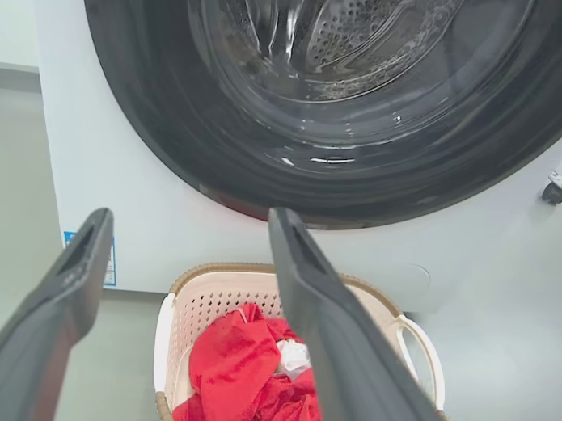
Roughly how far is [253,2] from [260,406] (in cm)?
42.4

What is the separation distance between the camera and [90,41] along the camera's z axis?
336 millimetres

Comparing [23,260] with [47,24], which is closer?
[47,24]

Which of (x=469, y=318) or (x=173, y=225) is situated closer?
(x=173, y=225)

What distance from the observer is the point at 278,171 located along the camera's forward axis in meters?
0.436

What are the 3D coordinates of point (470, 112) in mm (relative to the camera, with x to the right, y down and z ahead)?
(188, -100, 448)

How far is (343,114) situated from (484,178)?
17.0 centimetres

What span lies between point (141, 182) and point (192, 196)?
0.063 meters

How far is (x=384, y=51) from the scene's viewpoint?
0.434 metres

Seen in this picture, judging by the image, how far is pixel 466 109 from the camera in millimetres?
447

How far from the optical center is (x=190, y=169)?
406 mm

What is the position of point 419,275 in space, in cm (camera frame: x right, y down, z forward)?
(19.7, 9.5, 63.7)

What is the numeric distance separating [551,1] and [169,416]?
50.7 centimetres

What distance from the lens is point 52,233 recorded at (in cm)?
61.9

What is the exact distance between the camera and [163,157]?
39.6 cm

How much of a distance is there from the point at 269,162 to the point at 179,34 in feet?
0.520

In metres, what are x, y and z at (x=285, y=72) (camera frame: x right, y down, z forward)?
(0.004, -0.144, 0.422)

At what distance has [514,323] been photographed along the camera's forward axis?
2.680 feet

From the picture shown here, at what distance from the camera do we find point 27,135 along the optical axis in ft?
2.642

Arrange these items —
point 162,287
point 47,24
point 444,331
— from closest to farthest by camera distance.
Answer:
point 47,24
point 162,287
point 444,331

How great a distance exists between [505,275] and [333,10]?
0.741 meters

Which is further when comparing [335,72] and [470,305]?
[470,305]

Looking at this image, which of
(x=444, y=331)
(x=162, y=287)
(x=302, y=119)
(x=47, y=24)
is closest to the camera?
(x=47, y=24)
